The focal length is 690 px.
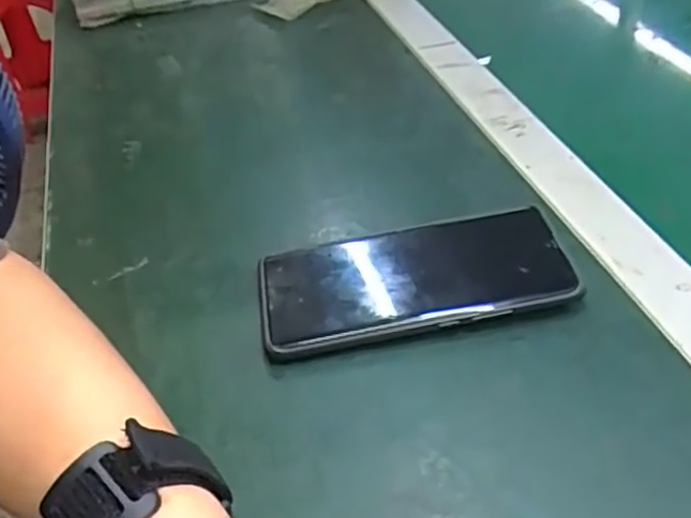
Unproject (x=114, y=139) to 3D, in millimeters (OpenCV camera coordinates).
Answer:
(-173, -89, 518)

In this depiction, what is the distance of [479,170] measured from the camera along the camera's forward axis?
44.1 centimetres

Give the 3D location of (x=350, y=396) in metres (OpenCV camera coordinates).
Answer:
(0.003, 0.065, 0.323)

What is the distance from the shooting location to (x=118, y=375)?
0.905 ft

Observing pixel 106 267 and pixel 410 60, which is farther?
pixel 410 60

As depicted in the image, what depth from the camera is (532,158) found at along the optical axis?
447 mm

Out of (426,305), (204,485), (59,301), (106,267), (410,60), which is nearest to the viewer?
(204,485)

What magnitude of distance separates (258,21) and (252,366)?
0.421 m

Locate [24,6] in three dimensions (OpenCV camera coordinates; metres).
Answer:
(-0.750, -0.589, 1.624)

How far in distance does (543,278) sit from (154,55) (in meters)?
0.424

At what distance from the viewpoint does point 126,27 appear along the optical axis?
0.653 m

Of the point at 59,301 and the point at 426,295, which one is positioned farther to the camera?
the point at 426,295

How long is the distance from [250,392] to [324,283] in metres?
0.071

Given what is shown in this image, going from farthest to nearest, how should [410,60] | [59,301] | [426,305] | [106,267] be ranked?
1. [410,60]
2. [106,267]
3. [426,305]
4. [59,301]

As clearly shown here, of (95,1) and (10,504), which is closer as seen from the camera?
(10,504)

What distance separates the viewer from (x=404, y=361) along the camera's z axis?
33.4cm

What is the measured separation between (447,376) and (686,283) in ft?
0.456

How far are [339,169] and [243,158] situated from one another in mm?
71

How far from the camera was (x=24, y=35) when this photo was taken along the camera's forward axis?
1709 millimetres

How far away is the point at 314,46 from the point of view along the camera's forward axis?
23.85 inches

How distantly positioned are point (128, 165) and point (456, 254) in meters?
0.257

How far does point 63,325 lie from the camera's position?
11.48 inches

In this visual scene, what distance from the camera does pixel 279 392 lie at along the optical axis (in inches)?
13.01
